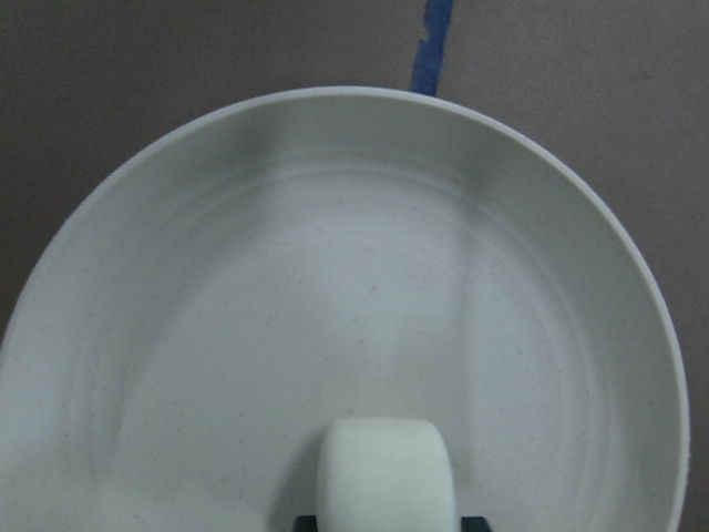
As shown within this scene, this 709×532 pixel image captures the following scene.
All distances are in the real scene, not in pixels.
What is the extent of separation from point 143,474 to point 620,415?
0.538 ft

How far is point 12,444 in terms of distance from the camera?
16.0 centimetres

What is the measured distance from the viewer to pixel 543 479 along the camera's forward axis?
18.0 centimetres

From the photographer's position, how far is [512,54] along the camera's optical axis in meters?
0.191

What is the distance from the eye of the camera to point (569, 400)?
18.1 centimetres

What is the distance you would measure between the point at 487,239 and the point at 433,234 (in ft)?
0.063

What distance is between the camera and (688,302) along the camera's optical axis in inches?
7.44

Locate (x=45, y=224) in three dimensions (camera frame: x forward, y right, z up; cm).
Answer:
(18.0, -10.8, 1.6)

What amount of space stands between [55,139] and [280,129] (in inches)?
3.23

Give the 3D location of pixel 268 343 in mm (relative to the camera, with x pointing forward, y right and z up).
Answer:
(180, -30, -26)

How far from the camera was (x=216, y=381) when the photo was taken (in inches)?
7.05

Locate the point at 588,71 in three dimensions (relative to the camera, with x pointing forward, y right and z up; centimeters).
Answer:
(19.2, 8.7, 7.4)

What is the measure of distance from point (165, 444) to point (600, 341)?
0.154 meters

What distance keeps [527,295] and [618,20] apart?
0.111 meters

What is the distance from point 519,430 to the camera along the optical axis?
180mm

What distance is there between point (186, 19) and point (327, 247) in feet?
0.319

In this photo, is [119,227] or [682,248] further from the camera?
[682,248]

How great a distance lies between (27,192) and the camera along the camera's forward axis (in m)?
0.180

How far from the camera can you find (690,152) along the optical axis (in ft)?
0.630
